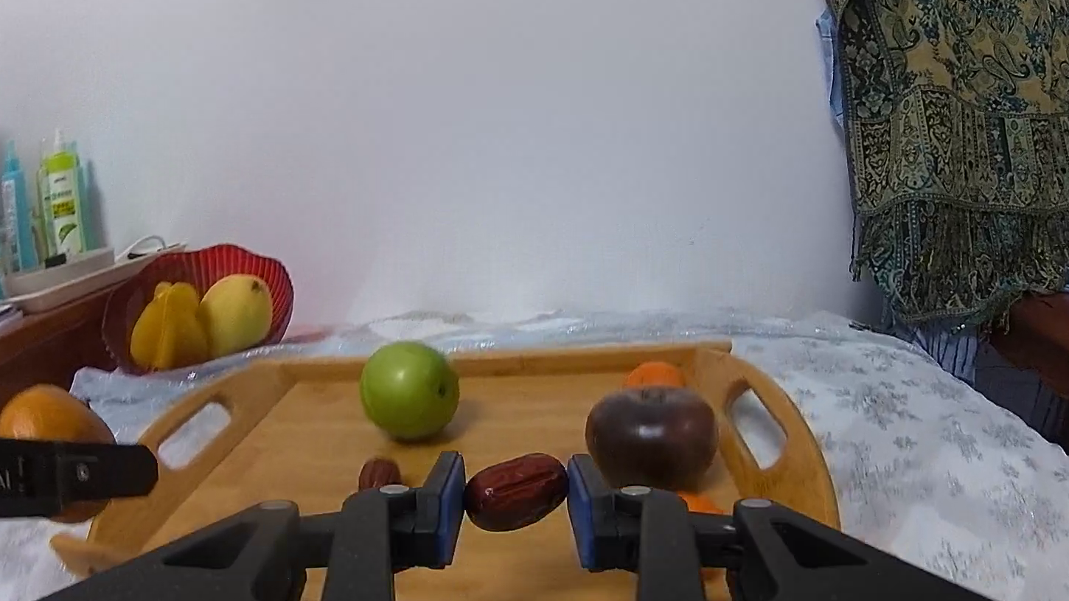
Question: Set the gripper width for the green apple at (x=410, y=391): how wide is it?
Answer: 2.3 in

Question: Between the dark fruit at (x=647, y=435) and the wooden tray at (x=299, y=439), what's closest to the camera?
Answer: the dark fruit

